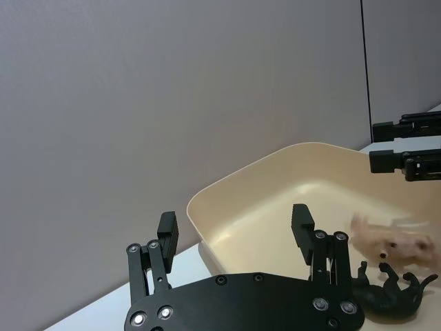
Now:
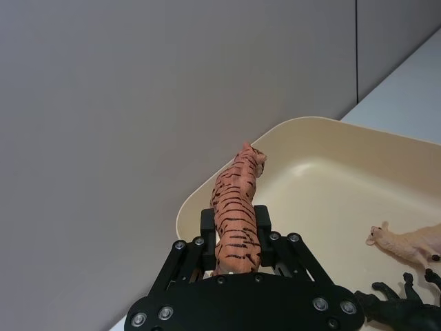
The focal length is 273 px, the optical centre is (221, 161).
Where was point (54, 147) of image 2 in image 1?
[113, 129]
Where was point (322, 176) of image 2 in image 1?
[322, 195]
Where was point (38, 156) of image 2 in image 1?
[103, 134]
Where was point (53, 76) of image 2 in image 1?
[121, 85]
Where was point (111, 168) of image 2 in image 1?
[147, 153]
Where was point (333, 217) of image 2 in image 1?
[322, 226]
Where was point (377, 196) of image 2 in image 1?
[367, 213]
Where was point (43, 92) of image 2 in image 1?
[113, 94]
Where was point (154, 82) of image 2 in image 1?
[184, 98]
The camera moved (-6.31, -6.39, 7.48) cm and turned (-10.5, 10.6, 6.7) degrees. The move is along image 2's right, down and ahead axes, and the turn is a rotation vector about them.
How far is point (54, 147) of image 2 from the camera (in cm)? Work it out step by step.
In image 1: (113, 129)
Lens distortion: small
Without the rotation = (113, 129) rotated by (10.5, -10.6, -6.7) degrees = (37, 89)
Disparity in y = 89 − 147 = -58 px
Pixels from centre = 89 − 161 = -72 px
Depth = (focal length × move down − pixels from centre × move ahead) / disparity = (273 × (-6.39) − (-72) × 7.48) / (-58) = (-1744.47 − (-538.56)) / (-58) = -1205.91 / (-58) = 20.8 cm
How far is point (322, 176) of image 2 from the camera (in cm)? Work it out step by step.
In image 1: (322, 195)
Lens distortion: small
Without the rotation = (322, 195) rotated by (10.5, -10.6, -6.7) degrees = (268, 136)
Disparity in x = 268 − 322 = -54 px
Pixels from centre = 268 − 221 = 47 px
Depth = (focal length × move right − pixels from centre × move ahead) / disparity = (273 × (-6.31) − 47 × 7.48) / (-54) = (-1722.63 − 351.56) / (-54) = -2074.19 / (-54) = 38.4 cm
